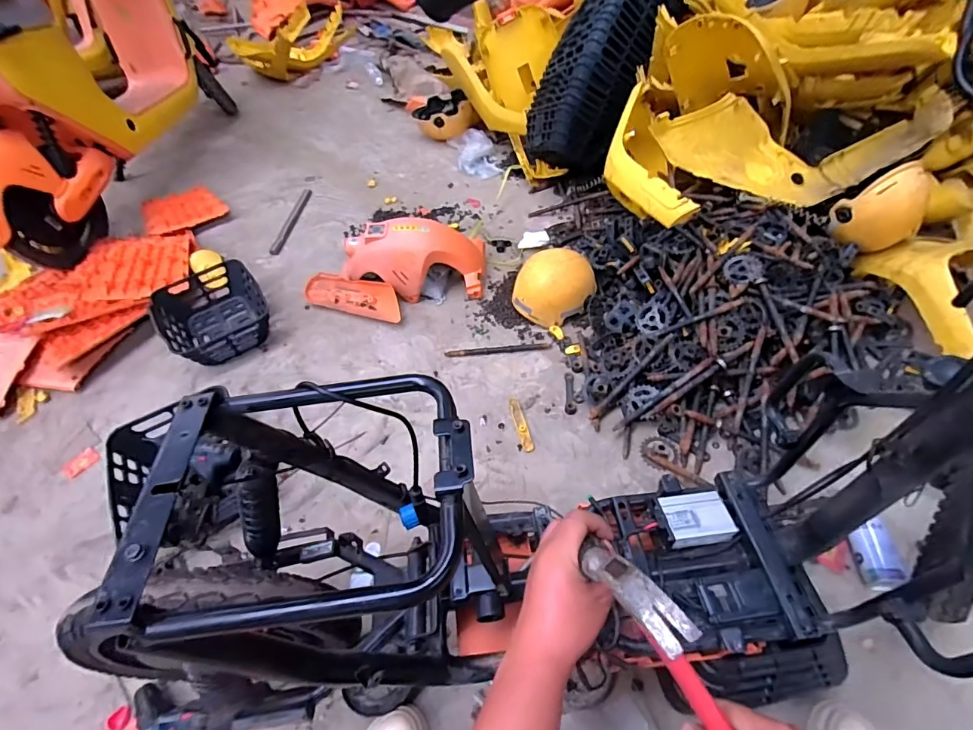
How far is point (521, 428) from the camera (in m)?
1.145
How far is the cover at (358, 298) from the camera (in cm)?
145.6
